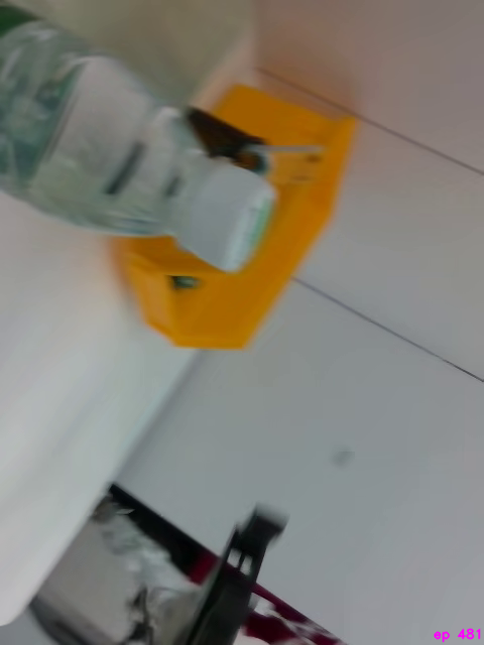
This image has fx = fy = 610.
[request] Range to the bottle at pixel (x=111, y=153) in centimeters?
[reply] 18.5cm
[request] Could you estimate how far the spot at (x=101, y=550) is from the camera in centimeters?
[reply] 236.2cm
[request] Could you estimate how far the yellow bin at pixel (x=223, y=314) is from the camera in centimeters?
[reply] 59.1cm
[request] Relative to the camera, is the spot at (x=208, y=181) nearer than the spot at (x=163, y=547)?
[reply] Yep
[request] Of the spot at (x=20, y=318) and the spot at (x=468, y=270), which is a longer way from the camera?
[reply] The spot at (x=468, y=270)
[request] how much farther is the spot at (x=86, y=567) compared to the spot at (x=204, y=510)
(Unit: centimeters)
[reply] 147.6cm
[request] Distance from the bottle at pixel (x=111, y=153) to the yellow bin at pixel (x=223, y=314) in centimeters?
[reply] 41.0cm
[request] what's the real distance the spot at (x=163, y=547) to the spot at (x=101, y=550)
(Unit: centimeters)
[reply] 37.3cm
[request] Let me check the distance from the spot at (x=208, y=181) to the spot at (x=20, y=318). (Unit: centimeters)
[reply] 29.7cm
